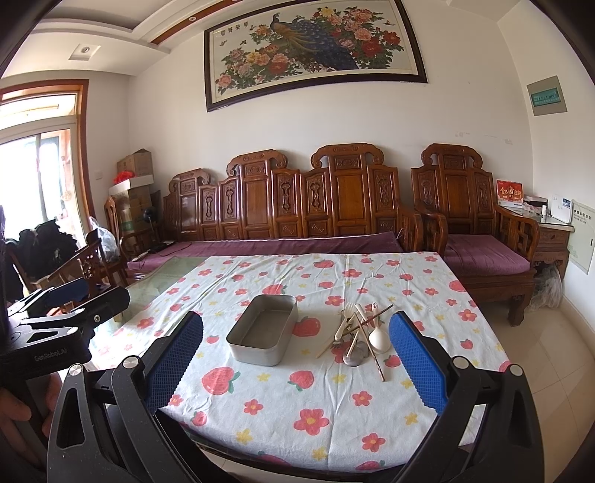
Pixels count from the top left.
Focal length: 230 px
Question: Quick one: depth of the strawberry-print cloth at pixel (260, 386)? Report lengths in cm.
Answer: About 38.9 cm

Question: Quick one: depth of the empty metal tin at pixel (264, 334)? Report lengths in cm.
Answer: About 54.5 cm

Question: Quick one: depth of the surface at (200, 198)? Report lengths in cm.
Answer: About 188.1 cm

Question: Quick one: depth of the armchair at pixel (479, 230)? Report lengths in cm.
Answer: About 127.4 cm

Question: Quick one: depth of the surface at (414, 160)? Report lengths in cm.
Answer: About 140.9 cm

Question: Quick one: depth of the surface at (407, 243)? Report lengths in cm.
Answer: About 115.9 cm

